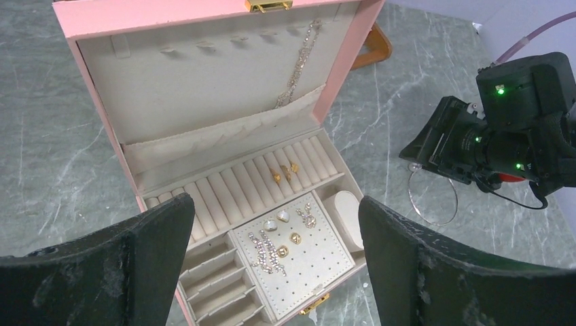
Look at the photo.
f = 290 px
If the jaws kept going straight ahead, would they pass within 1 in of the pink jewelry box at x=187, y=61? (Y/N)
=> N.
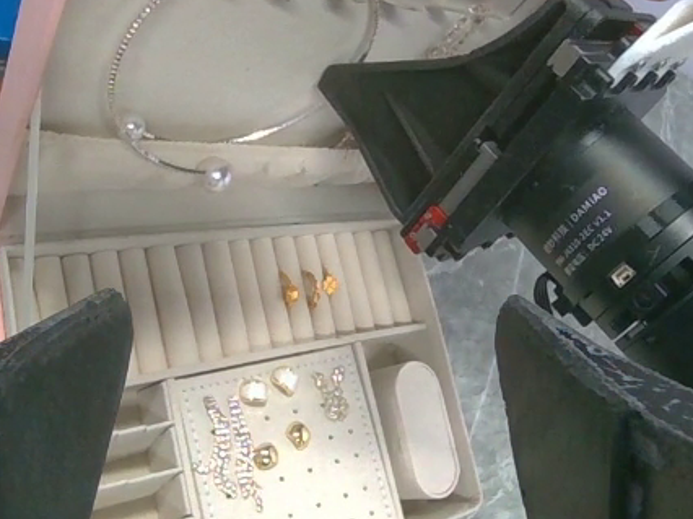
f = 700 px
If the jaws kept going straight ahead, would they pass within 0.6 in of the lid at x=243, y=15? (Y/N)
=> N.
